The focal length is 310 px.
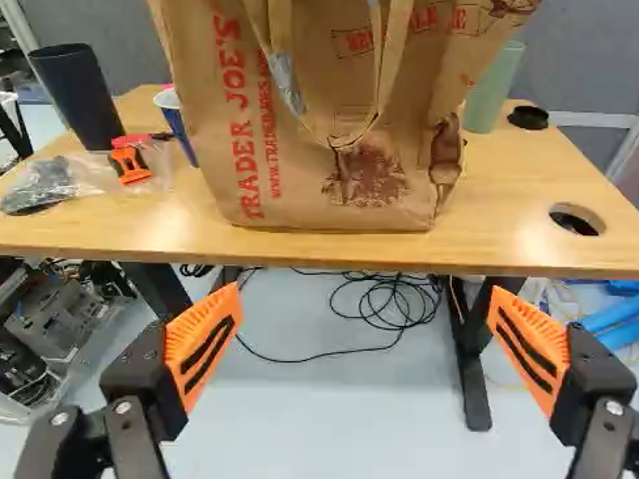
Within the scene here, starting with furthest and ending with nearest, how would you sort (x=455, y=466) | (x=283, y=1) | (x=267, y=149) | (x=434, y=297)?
(x=434, y=297), (x=455, y=466), (x=267, y=149), (x=283, y=1)

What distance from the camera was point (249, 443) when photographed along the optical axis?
33.40 inches

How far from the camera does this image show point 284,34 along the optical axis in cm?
30.3

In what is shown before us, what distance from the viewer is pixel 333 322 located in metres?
1.068

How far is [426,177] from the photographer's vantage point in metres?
0.407

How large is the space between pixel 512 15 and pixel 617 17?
0.836m

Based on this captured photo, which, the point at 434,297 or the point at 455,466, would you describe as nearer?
the point at 455,466

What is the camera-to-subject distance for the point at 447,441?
0.786 m

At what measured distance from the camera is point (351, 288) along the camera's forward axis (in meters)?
1.157

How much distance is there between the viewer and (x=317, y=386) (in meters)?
0.926

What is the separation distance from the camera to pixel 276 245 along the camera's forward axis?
431mm

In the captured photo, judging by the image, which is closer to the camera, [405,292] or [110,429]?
[110,429]

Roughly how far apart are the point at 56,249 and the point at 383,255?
1.409 feet

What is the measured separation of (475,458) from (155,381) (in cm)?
93.9

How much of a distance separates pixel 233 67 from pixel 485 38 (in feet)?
0.870

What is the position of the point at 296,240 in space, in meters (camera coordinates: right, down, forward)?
(-0.030, 0.000, 0.434)

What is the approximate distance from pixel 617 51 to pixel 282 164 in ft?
3.372

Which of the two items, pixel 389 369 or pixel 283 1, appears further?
pixel 389 369

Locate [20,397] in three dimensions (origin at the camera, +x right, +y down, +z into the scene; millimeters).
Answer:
(-772, 409, 913)

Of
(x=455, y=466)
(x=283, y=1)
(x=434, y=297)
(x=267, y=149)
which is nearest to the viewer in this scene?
(x=283, y=1)

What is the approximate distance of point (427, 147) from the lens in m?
0.393

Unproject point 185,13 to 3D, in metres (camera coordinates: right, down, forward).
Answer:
(-0.130, -0.221, 0.316)

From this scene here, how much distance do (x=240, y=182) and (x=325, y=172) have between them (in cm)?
10.7
